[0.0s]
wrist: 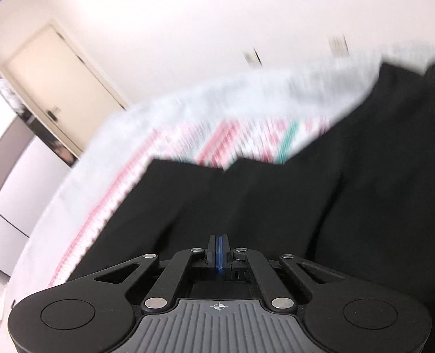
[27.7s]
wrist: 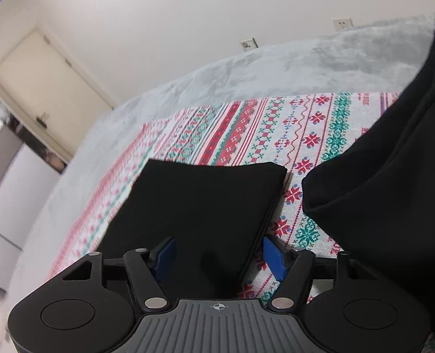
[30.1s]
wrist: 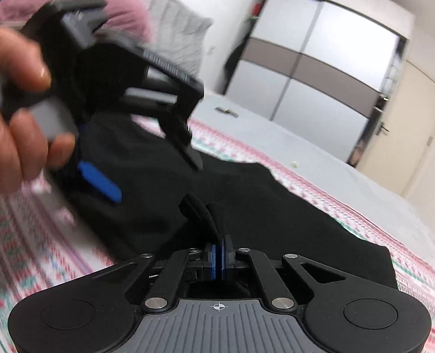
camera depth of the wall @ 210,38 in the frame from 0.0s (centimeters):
108.2
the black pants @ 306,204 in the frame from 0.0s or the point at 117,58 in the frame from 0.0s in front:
black pants @ 306,204 in the frame from 0.0s
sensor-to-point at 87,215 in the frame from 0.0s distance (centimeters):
49.4
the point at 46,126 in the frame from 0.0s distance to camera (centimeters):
142.5
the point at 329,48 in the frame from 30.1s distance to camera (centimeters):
153.2
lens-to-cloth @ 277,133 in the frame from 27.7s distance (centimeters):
20.9
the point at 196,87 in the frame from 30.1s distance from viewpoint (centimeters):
14.5
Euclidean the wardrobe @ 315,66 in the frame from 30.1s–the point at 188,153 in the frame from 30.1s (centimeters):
197.9
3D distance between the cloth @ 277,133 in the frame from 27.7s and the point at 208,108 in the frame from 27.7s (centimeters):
15.5
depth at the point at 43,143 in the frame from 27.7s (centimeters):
135.9
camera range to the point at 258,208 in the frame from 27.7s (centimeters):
15.7
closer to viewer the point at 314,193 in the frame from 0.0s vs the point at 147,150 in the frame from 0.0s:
point at 314,193 in the frame from 0.0s
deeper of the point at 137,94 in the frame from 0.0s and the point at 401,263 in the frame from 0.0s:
point at 137,94 in the frame from 0.0s
